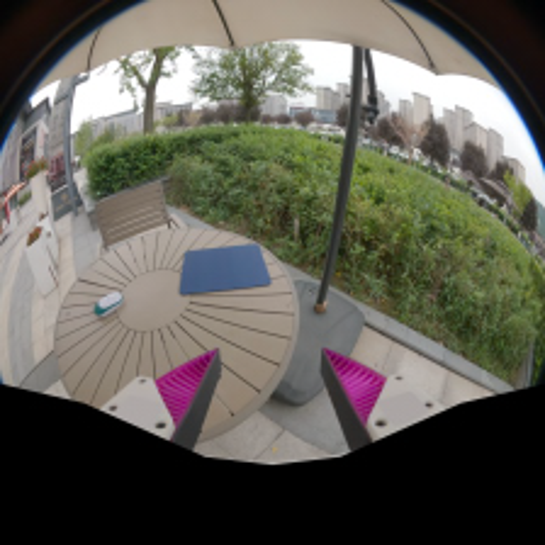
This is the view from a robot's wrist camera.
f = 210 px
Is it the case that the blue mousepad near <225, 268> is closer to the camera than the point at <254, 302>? No.
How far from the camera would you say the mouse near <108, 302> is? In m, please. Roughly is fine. 0.44 metres.
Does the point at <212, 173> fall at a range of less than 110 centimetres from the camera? No.
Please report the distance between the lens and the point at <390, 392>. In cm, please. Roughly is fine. 8 centimetres.
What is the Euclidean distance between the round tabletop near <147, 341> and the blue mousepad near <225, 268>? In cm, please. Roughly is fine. 31 centimetres.
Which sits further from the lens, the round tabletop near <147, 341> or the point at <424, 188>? The point at <424, 188>.
